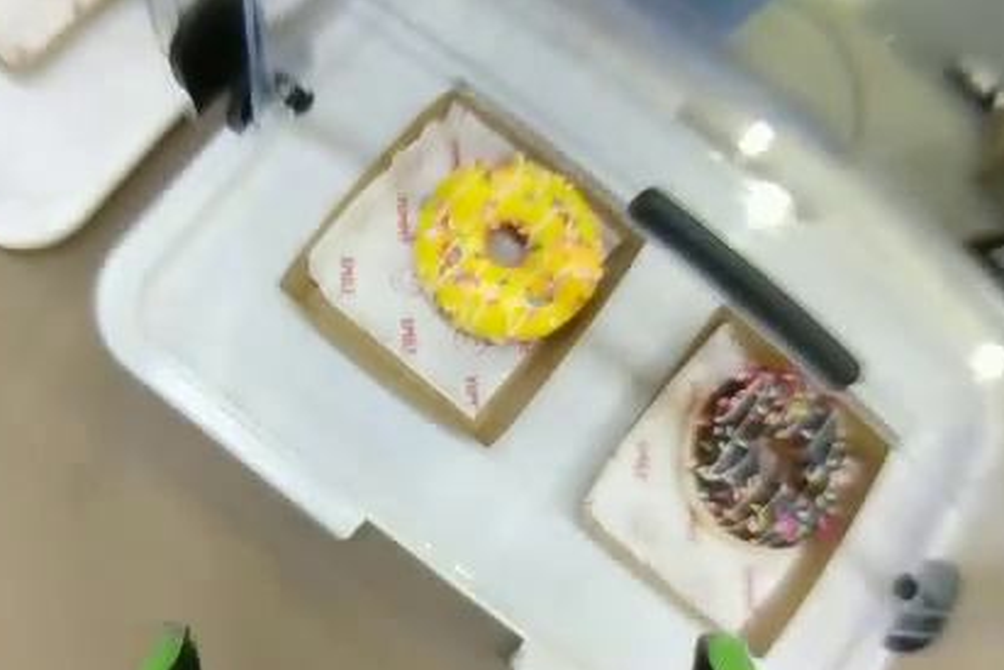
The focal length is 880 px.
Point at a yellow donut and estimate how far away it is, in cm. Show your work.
Location: (498, 300)
Edges: (442, 183), (573, 314)
Span in pixels = √((573 − 442)² + (314 − 183)²) = 185 px
Real span ≈ 9.2 cm
Distance = focal length × real span ÷ span in pixels = 880 × 9.2 ÷ 185 = 43.8 cm
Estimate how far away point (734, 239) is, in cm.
45.7
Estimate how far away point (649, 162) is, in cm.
46.1
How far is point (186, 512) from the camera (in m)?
0.432
